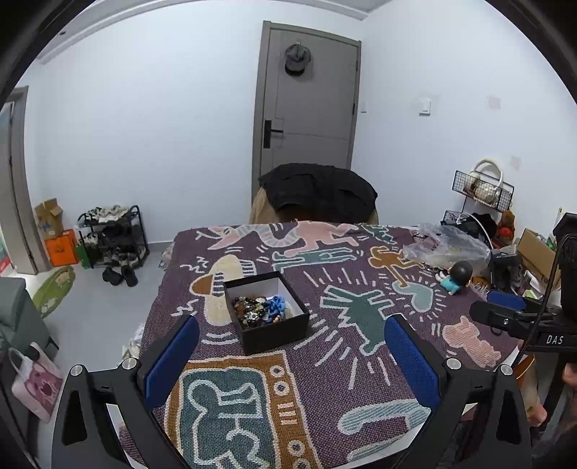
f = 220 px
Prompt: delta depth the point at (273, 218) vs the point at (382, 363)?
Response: 52 cm

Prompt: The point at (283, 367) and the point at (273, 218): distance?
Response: 61 cm

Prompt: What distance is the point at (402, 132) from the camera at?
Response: 117 cm

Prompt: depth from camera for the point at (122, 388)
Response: 5 cm

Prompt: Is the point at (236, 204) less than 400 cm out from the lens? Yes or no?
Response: yes

